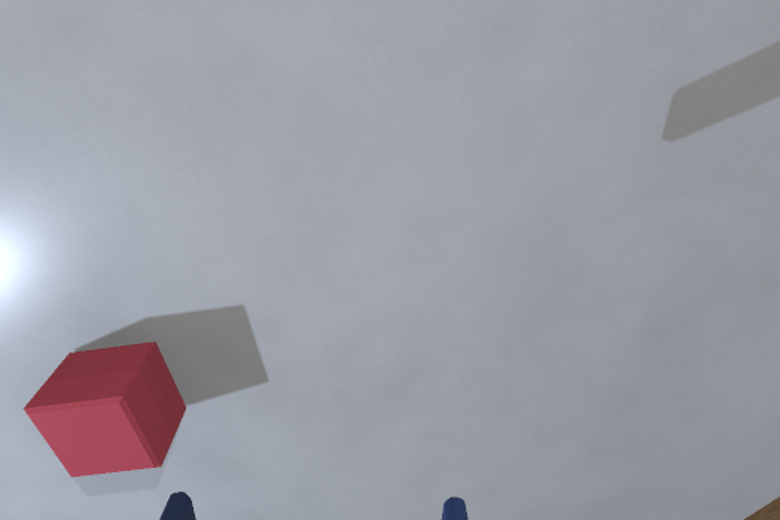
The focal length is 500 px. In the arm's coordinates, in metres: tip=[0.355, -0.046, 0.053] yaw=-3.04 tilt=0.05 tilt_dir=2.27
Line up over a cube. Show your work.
Cube: pixel (109, 410)
Going straight down, the gripper lands at: (338, 287)
Offset right in the image ≈ -0.074 m
Offset up in the image ≈ -0.028 m
Image right, in the arm's axes = (cos(yaw), sin(yaw)) = (cos(-3.04), sin(-3.04)) = (-0.995, -0.101)
Image up, in the arm's axes = (-sin(yaw), cos(yaw)) = (0.101, -0.995)
Move = offset right × image right + offset up × image up = -0.074 × (-0.995, -0.101) + (-0.028) × (0.101, -0.995) = (0.071, 0.035) m
New position = tip + move = (0.355, -0.046) + (0.071, 0.035) = (0.426, -0.011) m
Distance to move = √(0.071² + 0.035²) = 0.079 m
Already lined up (within 0.02 m)? 0.079 ≥ 0.02, so no
